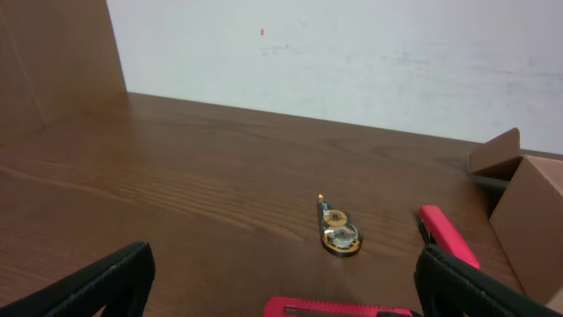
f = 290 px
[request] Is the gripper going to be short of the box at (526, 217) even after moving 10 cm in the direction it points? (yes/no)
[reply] yes
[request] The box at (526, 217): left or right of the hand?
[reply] Right, no doubt.
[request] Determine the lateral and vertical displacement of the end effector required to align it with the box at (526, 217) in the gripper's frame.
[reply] You'd move 25.9 cm to the right and 11.6 cm down.
